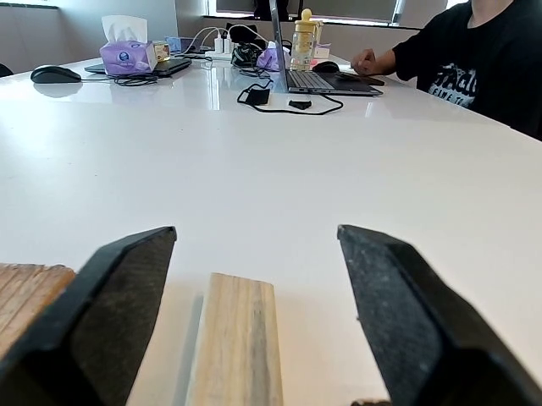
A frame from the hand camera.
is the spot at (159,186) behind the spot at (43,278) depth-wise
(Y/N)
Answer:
Y.
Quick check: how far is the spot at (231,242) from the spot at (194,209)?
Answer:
Roughly 5.3 cm in a straight line.
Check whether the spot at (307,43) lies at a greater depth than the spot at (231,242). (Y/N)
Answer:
Y.
